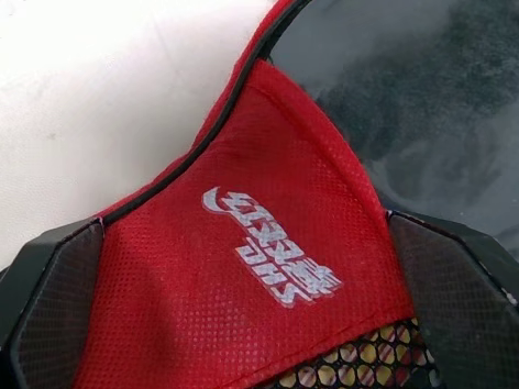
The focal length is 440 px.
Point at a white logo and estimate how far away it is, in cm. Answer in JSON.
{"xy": [288, 275], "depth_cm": 9.3}
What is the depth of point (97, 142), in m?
0.144
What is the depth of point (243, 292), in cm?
9.0
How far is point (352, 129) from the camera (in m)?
0.113
